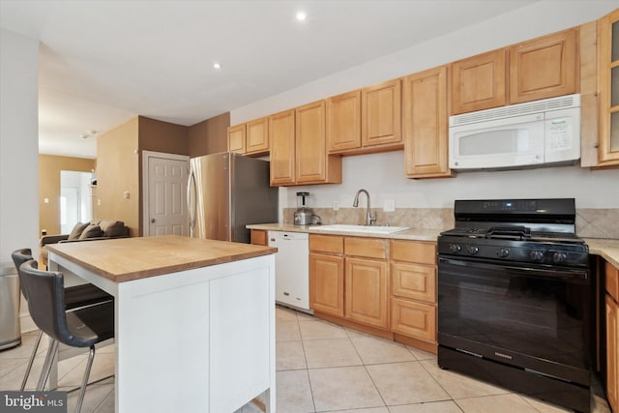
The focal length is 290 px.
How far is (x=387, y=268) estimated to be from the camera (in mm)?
2332

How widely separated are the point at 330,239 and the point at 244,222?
4.19ft

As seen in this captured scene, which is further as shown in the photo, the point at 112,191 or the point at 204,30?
the point at 112,191

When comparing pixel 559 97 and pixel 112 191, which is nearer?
pixel 559 97

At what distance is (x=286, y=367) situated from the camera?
202 cm

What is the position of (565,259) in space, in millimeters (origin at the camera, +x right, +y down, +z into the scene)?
(1397, 290, 1566)

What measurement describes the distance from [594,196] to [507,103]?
0.87 metres

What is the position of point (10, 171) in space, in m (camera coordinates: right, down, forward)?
(-2.51, -0.29, 2.40)

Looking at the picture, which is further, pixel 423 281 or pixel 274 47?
pixel 274 47

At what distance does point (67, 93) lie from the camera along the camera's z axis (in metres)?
3.81

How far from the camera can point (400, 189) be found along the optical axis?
2834 millimetres

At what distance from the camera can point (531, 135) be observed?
194 cm

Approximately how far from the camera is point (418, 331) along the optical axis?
7.13ft

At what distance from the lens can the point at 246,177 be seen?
3531mm

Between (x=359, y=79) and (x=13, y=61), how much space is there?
10.3 ft

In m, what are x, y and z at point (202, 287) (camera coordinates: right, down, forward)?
(-0.48, 0.37, 1.29)

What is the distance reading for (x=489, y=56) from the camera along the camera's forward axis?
6.89 feet

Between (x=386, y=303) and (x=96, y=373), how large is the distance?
2119 millimetres

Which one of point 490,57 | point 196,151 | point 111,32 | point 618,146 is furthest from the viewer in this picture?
point 196,151

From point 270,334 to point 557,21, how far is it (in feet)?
9.52

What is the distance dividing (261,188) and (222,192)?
51 cm

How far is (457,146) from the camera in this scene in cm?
222

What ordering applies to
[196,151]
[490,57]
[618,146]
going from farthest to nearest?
[196,151] → [490,57] → [618,146]
